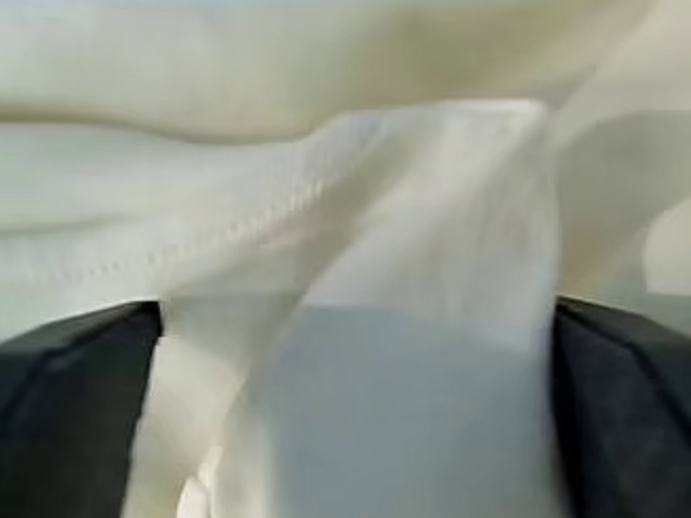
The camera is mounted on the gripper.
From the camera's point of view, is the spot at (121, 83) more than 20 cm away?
no
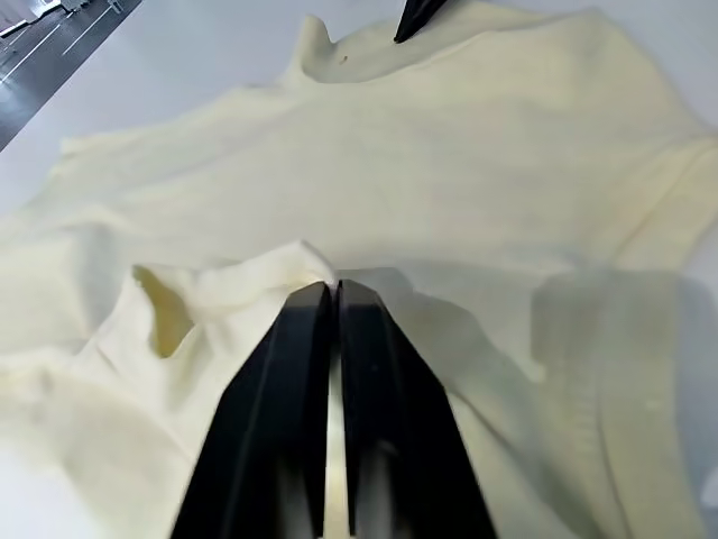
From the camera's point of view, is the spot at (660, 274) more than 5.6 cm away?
yes
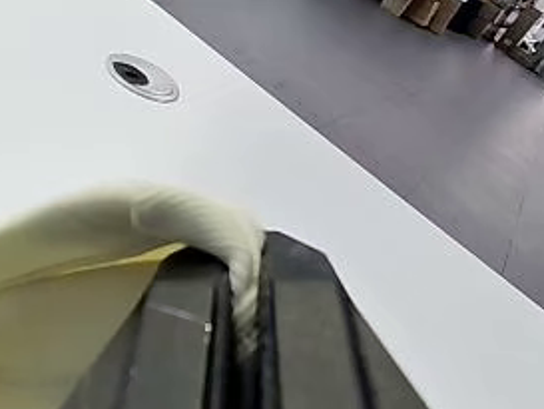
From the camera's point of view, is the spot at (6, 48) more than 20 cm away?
yes
